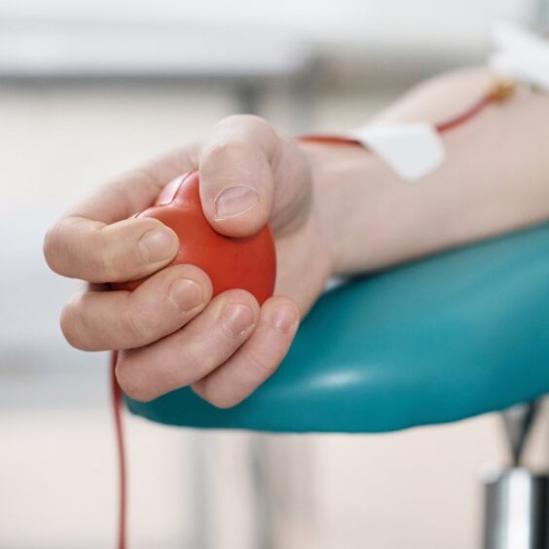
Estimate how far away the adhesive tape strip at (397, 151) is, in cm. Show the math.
Edges: (357, 139), (442, 140)
Real span ~ 2.9 cm
Span in pixels = sqrt((442 - 357)**2 + (140 - 139)**2) = 85 px
Focal length ~ 2620 px
Depth = focal length * real span / span in pixels = 2620 * 2.9 / 85 = 89.4 cm
